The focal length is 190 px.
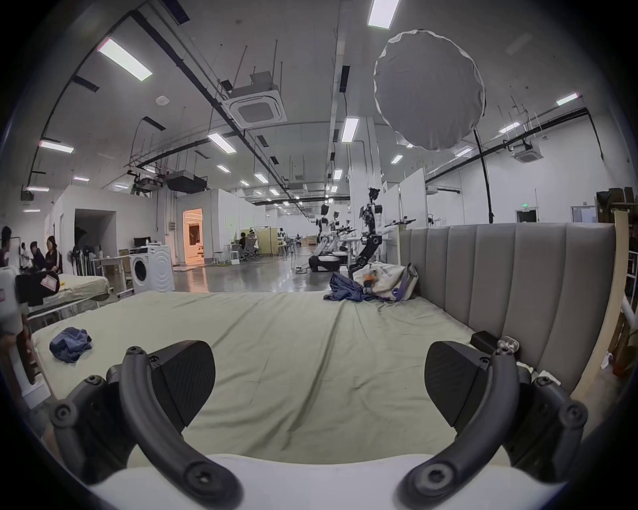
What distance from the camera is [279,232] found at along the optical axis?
778.9 centimetres

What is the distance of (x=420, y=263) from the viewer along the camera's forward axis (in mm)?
854

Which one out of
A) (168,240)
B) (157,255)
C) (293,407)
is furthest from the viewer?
(168,240)

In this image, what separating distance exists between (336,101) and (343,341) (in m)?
5.220

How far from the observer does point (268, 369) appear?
0.422 metres

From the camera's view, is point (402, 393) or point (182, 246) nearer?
point (402, 393)

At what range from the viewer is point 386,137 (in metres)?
6.136

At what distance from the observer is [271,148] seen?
22.651ft

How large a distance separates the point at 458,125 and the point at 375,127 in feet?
21.721

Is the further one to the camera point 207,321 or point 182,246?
point 182,246

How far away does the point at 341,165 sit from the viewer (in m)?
7.010

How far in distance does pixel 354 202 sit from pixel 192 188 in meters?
6.301

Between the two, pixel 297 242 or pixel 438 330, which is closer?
pixel 438 330

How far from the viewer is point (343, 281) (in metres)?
1.078

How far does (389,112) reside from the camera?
3.452ft

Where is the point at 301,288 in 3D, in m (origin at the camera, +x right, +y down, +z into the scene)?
(-0.290, 0.565, 3.189)

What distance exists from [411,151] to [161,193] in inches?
417.95

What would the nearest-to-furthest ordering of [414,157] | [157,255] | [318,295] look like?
[318,295]
[157,255]
[414,157]

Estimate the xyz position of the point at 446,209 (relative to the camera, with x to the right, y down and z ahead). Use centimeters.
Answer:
(630.5, -229.7, 784.1)

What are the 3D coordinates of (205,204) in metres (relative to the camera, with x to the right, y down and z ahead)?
(-4.583, -2.069, 6.576)

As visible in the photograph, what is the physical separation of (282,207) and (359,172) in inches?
140.56

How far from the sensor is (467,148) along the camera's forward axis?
17.340 feet

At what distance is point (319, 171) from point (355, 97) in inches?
150.71
